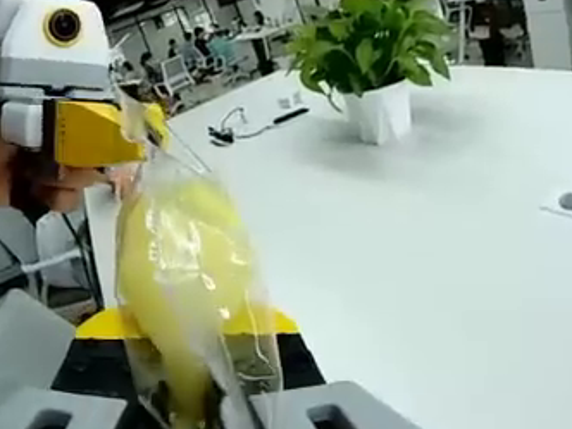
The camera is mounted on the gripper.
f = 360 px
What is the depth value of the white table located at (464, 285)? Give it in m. Approx. 0.399 m.
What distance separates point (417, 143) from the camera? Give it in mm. Approx. 721 mm.
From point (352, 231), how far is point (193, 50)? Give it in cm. Approx. 555.4 cm.
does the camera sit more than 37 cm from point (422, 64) Yes.
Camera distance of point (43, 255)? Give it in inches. Approx. 43.5 in.
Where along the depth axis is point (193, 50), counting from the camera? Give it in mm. Approx. 5212 mm.
